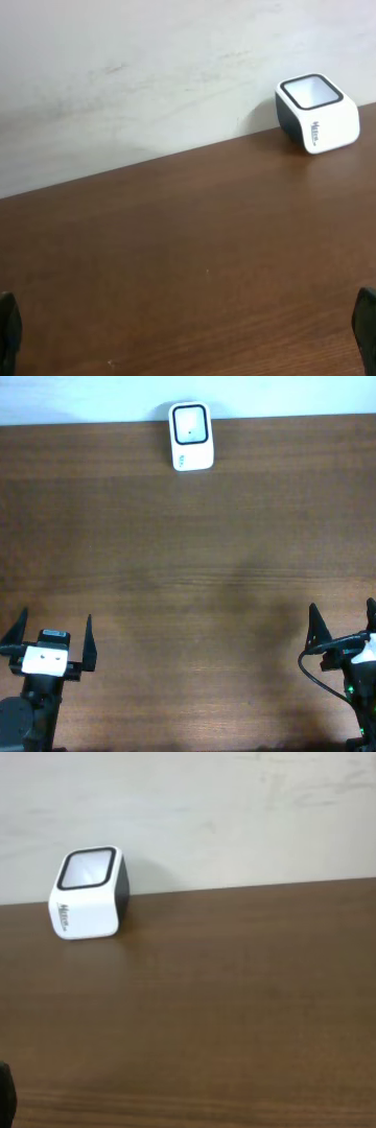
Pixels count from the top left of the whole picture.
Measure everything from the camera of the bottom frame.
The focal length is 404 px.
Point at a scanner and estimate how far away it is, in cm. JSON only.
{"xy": [89, 895], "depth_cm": 52.0}
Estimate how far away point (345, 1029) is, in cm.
33.9
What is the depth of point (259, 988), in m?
0.404
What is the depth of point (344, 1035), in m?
0.334
